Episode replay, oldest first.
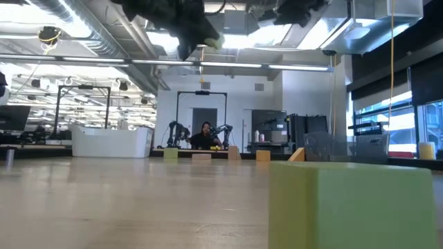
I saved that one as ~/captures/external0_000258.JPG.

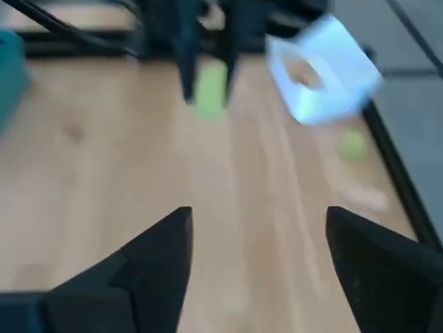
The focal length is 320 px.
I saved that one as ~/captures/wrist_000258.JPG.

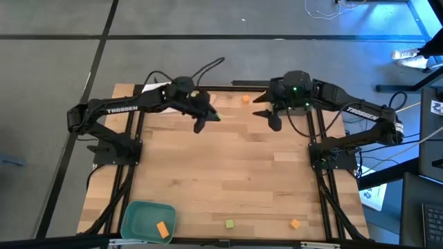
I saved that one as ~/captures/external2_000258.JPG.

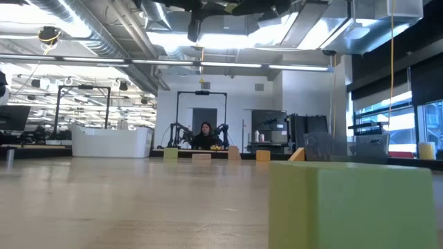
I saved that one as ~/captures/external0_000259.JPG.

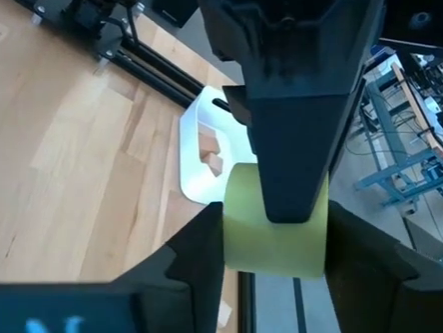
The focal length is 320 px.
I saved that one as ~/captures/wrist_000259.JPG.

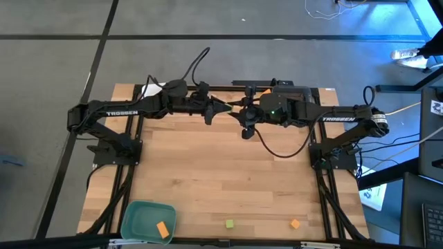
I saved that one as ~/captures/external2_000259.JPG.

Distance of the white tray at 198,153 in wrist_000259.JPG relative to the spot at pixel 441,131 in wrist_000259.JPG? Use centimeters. 349.8 centimeters
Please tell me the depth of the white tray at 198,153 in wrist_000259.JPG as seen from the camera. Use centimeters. 52.0 centimeters
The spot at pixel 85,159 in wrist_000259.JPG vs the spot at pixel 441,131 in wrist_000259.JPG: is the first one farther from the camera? No
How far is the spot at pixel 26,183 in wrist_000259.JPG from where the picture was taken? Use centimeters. 37.3 centimeters
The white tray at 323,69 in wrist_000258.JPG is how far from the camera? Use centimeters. 64.2 centimeters
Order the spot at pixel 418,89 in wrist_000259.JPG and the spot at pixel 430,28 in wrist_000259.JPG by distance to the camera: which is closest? The spot at pixel 430,28 in wrist_000259.JPG
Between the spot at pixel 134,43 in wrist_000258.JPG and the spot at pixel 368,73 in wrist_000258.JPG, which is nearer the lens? The spot at pixel 368,73 in wrist_000258.JPG
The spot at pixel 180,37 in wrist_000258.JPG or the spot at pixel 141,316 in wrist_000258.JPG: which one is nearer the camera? The spot at pixel 141,316 in wrist_000258.JPG
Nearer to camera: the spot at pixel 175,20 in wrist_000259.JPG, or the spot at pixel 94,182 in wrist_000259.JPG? The spot at pixel 94,182 in wrist_000259.JPG
